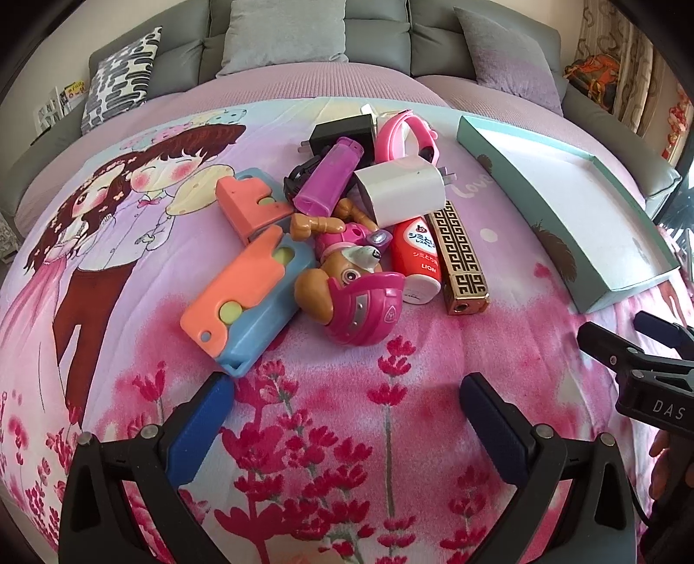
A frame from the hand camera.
If you measured straight from the pink helmet at pixel (347,290) to the spot at (498,211) with a ruler, what would you get? My estimate is 0.156 meters.
Find the difference in distance from the camera, the red bottle at pixel (416,260) versus the pink helmet at pixel (347,290). Depth difference is 0.025 meters.
What's the straight distance from the purple lighter at pixel (328,175) over to the red bottle at pixel (416,260)? Straight line: 0.068 meters.
The purple lighter at pixel (328,175) — depth? 0.137 meters.
